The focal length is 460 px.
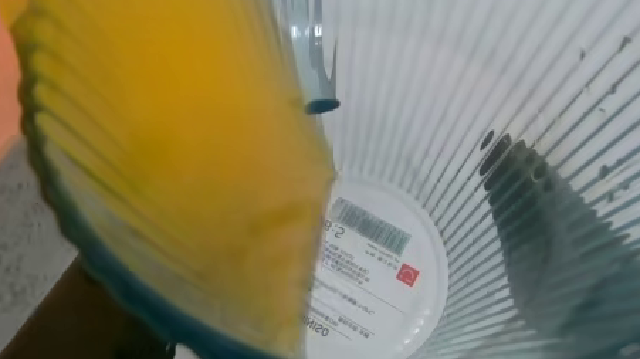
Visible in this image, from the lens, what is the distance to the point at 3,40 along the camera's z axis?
95 millimetres

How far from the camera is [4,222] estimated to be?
172mm

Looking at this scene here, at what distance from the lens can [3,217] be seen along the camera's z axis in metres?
0.171

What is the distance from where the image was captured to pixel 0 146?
8.8 centimetres

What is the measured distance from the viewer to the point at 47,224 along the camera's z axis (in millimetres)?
193

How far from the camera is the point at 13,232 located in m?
0.176
